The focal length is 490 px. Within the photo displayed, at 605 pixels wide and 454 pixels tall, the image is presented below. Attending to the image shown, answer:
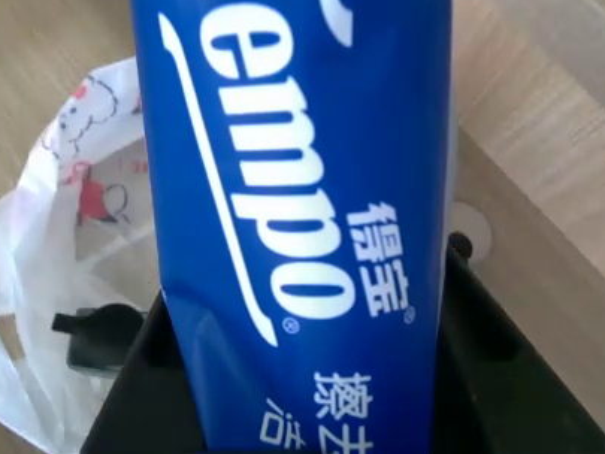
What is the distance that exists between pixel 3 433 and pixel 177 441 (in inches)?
12.23

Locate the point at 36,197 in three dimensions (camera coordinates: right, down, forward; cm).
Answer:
(-17.8, -2.0, 31.5)

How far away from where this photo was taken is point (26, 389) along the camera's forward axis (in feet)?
0.85

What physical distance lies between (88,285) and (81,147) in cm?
10.4

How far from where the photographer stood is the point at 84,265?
34.5cm

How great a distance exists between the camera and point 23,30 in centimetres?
41.2

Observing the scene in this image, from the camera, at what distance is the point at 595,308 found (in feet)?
1.38

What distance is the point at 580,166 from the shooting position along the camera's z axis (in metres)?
0.39

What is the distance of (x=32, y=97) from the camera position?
0.39 metres

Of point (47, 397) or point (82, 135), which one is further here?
point (82, 135)

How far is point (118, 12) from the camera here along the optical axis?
43.8 centimetres

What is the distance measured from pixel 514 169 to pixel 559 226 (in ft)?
0.20

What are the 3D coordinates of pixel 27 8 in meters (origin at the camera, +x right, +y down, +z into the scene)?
(-0.245, -0.195, 0.422)

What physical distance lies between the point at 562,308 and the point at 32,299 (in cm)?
40.0

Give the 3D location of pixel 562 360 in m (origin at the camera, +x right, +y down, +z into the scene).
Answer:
(0.204, 0.106, 0.399)

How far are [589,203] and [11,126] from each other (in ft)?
1.52

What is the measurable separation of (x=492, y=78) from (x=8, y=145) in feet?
1.27

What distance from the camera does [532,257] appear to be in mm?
430

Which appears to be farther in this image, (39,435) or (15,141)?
(15,141)

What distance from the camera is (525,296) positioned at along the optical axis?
0.41 metres

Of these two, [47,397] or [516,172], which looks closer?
[47,397]
